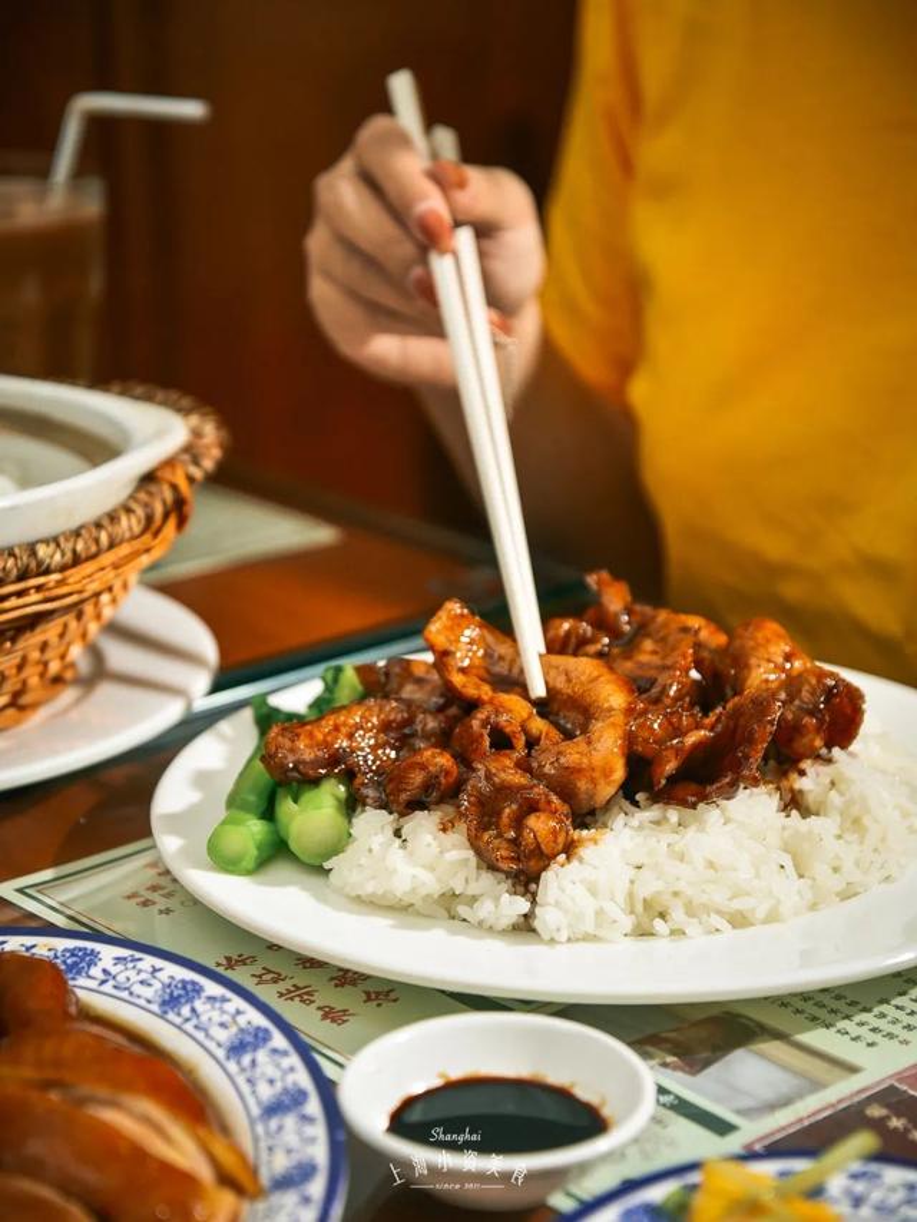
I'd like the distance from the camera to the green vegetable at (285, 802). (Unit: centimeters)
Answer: 73.0 centimetres.
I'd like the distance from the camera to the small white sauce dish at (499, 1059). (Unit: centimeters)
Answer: 61.0 centimetres.
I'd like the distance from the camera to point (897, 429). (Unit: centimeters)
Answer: 100.1 centimetres.
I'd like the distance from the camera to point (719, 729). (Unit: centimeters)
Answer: 73.5 centimetres.
